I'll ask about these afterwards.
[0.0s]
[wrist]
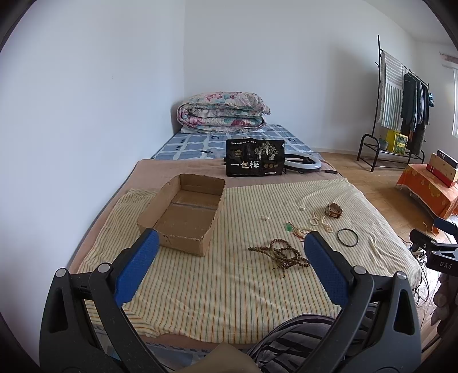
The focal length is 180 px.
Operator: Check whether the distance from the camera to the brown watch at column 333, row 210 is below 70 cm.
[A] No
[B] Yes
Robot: [B]
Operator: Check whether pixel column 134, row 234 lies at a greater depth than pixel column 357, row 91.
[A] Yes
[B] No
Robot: [B]
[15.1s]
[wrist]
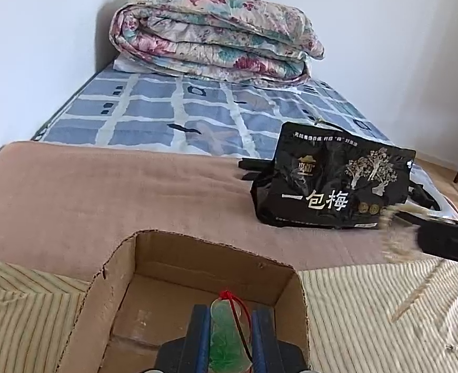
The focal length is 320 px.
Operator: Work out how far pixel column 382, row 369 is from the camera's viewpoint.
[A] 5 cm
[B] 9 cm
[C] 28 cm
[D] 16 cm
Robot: [C]
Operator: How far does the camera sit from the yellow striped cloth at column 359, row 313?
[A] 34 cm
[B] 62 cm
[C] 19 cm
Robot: [A]
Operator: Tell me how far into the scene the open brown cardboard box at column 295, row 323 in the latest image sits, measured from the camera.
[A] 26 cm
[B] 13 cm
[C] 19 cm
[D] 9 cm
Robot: [A]
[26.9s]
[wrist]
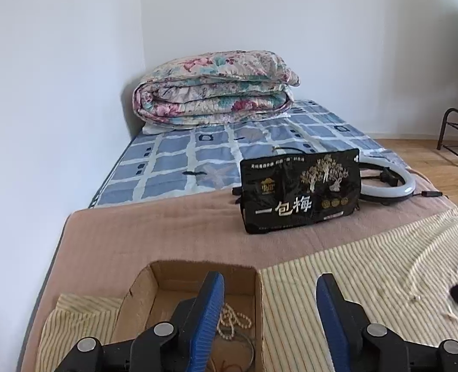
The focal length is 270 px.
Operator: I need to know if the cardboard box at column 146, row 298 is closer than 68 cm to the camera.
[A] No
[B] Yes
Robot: [B]
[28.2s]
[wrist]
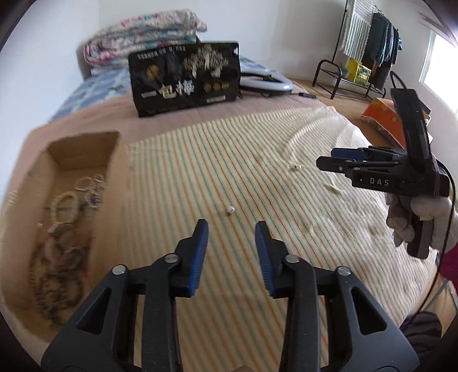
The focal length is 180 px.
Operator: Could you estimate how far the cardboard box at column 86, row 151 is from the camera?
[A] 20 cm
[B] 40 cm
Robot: [A]
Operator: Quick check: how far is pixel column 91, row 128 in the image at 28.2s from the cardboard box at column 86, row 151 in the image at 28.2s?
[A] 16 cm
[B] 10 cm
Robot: [A]
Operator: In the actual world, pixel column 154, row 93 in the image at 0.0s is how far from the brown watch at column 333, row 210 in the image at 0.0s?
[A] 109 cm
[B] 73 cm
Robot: [A]
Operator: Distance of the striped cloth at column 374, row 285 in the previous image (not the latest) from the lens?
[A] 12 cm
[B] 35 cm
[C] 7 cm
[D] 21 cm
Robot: [B]
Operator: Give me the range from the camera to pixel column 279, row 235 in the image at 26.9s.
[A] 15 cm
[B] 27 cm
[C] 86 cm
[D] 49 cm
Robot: [D]
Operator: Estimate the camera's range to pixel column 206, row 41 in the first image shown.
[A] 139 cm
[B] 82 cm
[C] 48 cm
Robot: [A]
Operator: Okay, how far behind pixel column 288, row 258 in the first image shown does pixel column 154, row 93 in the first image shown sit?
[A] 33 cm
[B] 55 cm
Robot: [B]
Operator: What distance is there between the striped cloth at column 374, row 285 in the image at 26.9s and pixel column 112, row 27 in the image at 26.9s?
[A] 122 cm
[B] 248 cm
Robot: [A]
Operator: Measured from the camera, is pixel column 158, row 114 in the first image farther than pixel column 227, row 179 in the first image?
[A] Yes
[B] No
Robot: [A]
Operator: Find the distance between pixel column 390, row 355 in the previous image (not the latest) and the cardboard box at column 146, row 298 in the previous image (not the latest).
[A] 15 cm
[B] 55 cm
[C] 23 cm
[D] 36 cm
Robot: [D]
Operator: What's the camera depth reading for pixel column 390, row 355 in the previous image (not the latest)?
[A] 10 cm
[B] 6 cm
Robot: [B]
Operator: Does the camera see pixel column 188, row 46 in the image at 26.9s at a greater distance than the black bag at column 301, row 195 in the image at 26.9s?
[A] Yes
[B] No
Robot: [A]
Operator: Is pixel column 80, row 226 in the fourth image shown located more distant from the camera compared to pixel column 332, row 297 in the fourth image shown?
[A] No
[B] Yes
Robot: [B]
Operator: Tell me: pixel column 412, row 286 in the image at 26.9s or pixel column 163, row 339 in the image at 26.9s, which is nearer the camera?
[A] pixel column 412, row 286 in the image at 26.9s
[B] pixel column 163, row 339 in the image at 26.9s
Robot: [B]
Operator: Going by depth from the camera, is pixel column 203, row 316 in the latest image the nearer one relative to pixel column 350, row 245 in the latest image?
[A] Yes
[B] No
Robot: [A]
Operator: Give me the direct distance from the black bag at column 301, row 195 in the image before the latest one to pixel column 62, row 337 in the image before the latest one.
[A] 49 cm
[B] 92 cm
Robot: [A]
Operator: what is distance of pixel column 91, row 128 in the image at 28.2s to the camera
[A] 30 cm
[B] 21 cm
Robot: [A]
